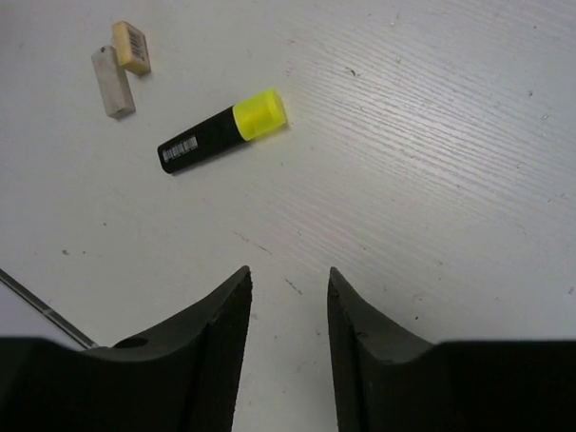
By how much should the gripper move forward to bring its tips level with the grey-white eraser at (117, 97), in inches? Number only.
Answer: 7.4
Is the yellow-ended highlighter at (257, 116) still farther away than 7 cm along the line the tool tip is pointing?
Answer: yes
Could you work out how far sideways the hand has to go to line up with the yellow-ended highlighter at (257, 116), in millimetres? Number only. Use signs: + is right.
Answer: -27
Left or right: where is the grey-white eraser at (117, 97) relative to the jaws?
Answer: left
